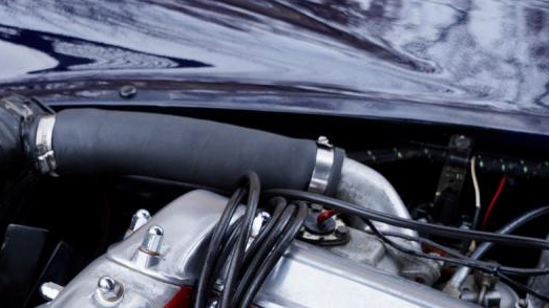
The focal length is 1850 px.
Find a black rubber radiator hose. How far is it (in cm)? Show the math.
Location: (183, 150)
Edges: (36, 134), (339, 169)
Apparent size = sqrt((339 - 36)^2 + (169 - 134)^2) = 305 px
True size: about 21.4 cm
Depth = focal length * true size / apparent size = 1850 * 21.4 / 305 = 129.8 cm
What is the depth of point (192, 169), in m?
1.29
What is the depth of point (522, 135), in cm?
130.1
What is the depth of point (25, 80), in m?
1.41
